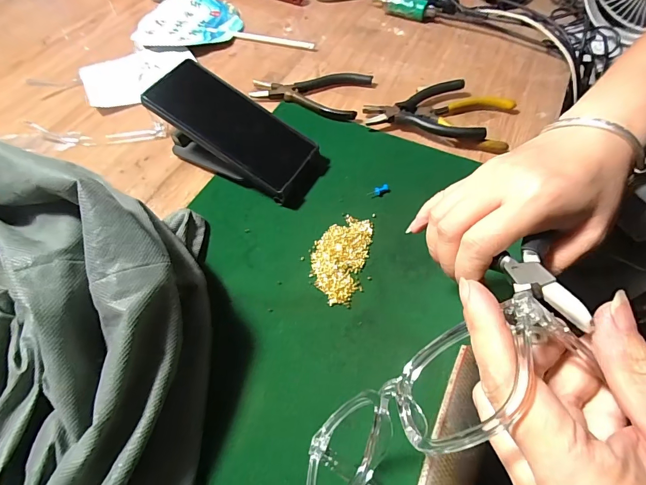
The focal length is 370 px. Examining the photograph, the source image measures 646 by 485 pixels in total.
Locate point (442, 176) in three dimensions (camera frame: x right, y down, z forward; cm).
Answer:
(12.1, -6.7, 37.3)

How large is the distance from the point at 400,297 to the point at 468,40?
41.2cm

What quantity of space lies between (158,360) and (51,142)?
349 millimetres

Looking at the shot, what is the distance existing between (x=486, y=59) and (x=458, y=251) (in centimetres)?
41.2

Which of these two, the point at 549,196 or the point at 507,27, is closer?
the point at 549,196

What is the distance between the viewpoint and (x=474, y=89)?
1.489 feet

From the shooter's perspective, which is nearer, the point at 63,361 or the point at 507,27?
the point at 63,361

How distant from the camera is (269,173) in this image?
13.90 inches

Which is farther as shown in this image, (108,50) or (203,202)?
(108,50)

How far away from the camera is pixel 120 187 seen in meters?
0.391

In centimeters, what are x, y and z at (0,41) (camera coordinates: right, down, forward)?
(-47.9, -29.9, 54.7)

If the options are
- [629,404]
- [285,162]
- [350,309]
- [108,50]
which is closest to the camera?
[629,404]

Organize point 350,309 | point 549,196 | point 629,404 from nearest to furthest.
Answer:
1. point 629,404
2. point 549,196
3. point 350,309

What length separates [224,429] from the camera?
0.260m

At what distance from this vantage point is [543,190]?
0.180 metres

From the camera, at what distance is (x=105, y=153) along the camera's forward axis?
41.4 centimetres

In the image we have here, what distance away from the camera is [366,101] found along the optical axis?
1.475 feet

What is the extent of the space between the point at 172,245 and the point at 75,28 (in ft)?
1.647

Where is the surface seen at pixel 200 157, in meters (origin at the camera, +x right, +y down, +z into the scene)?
(-0.129, -0.089, 0.389)

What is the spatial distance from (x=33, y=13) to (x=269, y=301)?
65.2 cm

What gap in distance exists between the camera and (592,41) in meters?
0.485

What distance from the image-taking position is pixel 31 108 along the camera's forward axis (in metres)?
0.453

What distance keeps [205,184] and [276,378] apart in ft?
0.705
